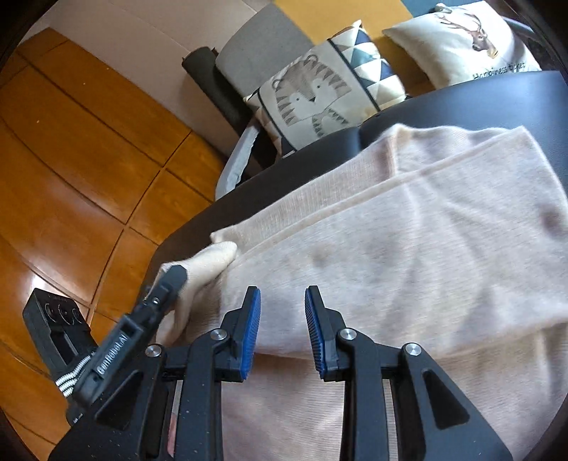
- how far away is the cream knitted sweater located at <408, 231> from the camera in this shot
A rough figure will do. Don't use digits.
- five inches
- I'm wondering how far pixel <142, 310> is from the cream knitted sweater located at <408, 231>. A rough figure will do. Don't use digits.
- eight inches
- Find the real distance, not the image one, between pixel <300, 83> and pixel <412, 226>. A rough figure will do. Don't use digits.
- twenty-six inches
